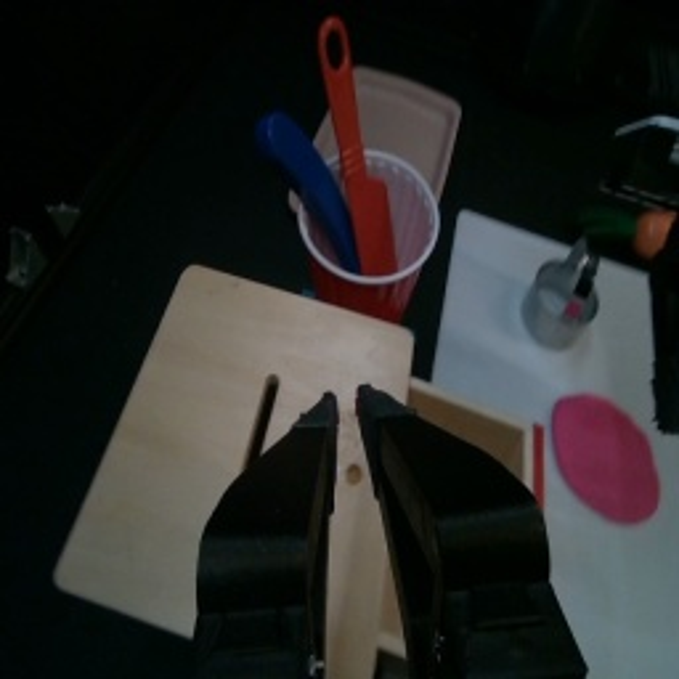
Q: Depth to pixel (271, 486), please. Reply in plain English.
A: It's 8.6 centimetres away.
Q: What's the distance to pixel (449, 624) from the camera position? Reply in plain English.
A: Looks like 6.9 centimetres.
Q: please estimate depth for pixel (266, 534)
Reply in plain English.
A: Its depth is about 7.2 centimetres.
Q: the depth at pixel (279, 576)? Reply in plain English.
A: Roughly 7.0 centimetres.
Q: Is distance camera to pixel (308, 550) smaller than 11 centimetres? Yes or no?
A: Yes.
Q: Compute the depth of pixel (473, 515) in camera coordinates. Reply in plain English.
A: 7.3 centimetres or so.
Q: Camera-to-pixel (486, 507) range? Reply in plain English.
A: Depth: 7.4 centimetres.
